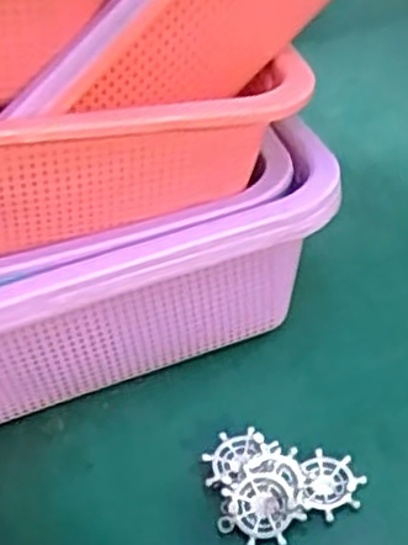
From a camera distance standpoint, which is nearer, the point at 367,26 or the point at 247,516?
the point at 247,516

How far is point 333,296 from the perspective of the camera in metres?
0.447

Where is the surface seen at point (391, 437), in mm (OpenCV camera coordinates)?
(83, 73, 365)

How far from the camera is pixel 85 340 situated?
366 millimetres

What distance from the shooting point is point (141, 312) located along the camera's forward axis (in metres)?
0.364

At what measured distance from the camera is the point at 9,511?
36.0 centimetres

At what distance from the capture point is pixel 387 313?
42.9 cm

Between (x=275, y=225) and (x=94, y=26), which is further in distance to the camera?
(x=275, y=225)

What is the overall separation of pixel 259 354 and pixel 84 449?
0.099 meters

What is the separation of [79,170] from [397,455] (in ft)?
0.590

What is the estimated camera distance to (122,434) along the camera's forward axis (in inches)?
15.15

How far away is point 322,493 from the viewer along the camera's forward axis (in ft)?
1.112

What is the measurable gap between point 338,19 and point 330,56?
0.080 meters

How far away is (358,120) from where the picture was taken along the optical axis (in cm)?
60.3

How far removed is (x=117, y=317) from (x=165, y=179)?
6.5cm

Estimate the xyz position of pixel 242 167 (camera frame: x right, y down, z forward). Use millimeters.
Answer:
(17, -47, 382)

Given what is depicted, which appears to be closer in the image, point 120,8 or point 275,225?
point 120,8

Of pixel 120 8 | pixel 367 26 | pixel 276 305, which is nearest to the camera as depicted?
pixel 120 8

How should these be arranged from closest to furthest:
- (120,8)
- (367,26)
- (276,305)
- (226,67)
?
(120,8)
(226,67)
(276,305)
(367,26)

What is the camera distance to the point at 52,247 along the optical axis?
35.4 cm

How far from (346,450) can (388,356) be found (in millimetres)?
68

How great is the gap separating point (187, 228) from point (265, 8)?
9.4cm

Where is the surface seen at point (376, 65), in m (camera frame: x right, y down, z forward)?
(0.139, -0.164, 0.679)
